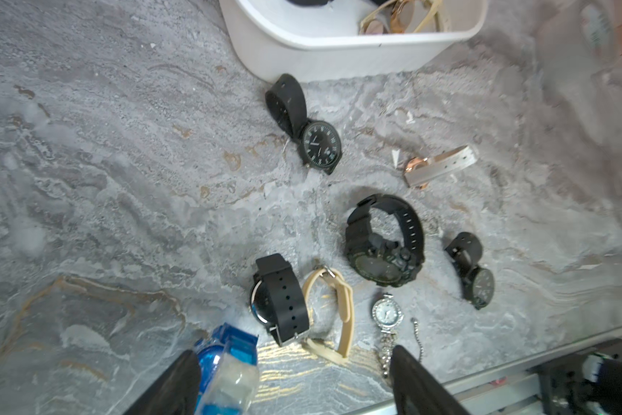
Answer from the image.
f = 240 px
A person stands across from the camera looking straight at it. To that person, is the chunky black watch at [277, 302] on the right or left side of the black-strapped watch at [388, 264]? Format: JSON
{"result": "right"}
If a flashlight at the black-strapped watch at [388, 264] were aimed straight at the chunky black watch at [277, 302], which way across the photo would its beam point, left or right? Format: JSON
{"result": "left"}
